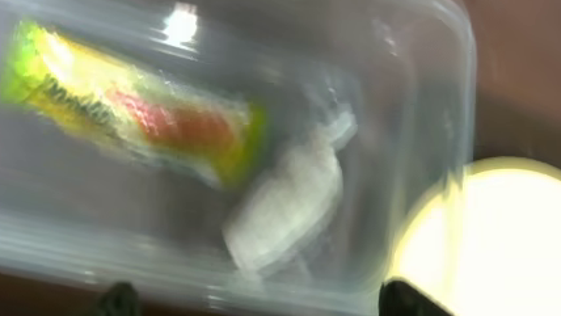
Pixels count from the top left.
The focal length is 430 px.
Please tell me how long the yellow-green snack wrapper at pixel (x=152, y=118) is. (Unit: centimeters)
14.6

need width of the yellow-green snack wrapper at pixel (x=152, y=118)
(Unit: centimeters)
5.2

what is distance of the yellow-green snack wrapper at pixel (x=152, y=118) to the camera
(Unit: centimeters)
23.7

